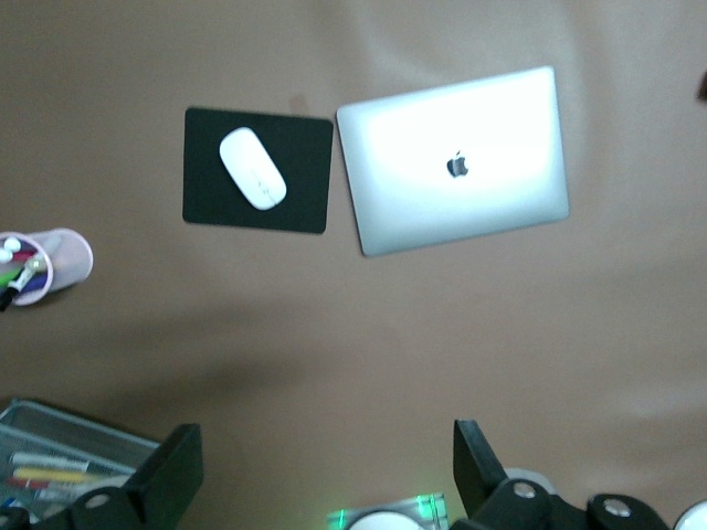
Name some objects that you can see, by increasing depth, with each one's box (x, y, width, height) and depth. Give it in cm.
- marker pen: [0, 267, 22, 22], 52.5 cm
- marker pen: [10, 251, 24, 11], 53.2 cm
- marker pen: [21, 273, 27, 22], 54.3 cm
- white computer mouse: [220, 127, 67, 84], 58.2 cm
- white pen cup: [0, 227, 94, 79], 58.4 cm
- black mouse pad: [182, 107, 151, 127], 60.1 cm
- silver laptop: [337, 66, 232, 190], 60.1 cm
- gray mesh tray: [0, 400, 159, 120], 61.3 cm
- marker pen: [10, 452, 79, 21], 61.6 cm
- marker pen: [13, 467, 88, 16], 61.8 cm
- marker pen: [6, 477, 71, 14], 62.2 cm
- marker pen: [34, 489, 46, 15], 62.4 cm

